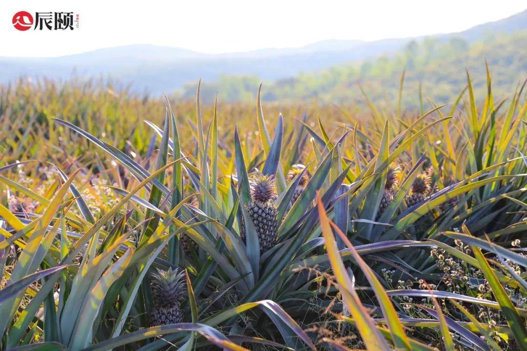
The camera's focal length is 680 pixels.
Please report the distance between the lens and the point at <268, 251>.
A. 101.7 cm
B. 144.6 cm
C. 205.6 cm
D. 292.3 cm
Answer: C. 205.6 cm
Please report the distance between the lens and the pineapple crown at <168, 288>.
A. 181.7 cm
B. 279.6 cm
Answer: A. 181.7 cm
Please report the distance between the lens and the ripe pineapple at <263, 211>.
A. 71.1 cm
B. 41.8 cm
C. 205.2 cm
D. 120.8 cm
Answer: C. 205.2 cm
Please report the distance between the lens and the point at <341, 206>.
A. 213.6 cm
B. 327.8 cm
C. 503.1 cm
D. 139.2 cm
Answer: A. 213.6 cm
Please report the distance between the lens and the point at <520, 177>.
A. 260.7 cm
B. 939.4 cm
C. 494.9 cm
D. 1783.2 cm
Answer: A. 260.7 cm
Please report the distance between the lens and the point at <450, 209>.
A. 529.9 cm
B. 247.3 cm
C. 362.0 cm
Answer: B. 247.3 cm
